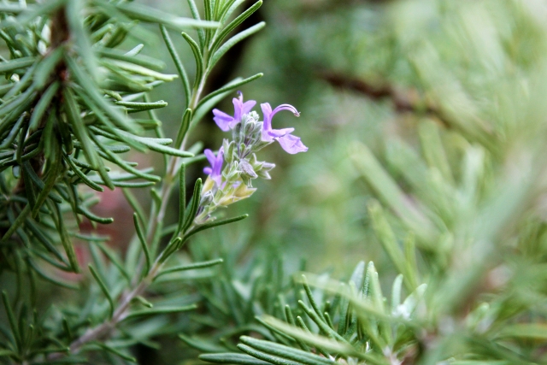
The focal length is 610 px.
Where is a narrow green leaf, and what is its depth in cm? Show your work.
Pixel: (79, 127)
Edges: (63, 88), (96, 168)
Span in pixels = √((96 - 63)² + (168 - 88)²) = 87 px
Actual span ≈ 2.0 cm
Distance from the camera = focal length × actual span / span in pixels = 610 × 2.0 / 87 = 14.0 cm
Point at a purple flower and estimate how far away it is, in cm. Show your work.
Pixel: (281, 133)
Edges: (263, 103), (297, 152)
Span in pixels = √((297 - 263)² + (152 - 103)²) = 60 px
Actual span ≈ 1.6 cm
Distance from the camera = focal length × actual span / span in pixels = 610 × 1.6 / 60 = 16.3 cm
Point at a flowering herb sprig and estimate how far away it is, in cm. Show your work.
Pixel: (242, 154)
Edges: (196, 224), (281, 104)
Span in pixels = √((281 - 196)² + (224 - 104)²) = 147 px
Actual span ≈ 4.1 cm
Distance from the camera = focal length × actual span / span in pixels = 610 × 4.1 / 147 = 17.0 cm
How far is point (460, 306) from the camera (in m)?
0.158
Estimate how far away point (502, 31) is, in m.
0.252
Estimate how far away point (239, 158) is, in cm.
16.9
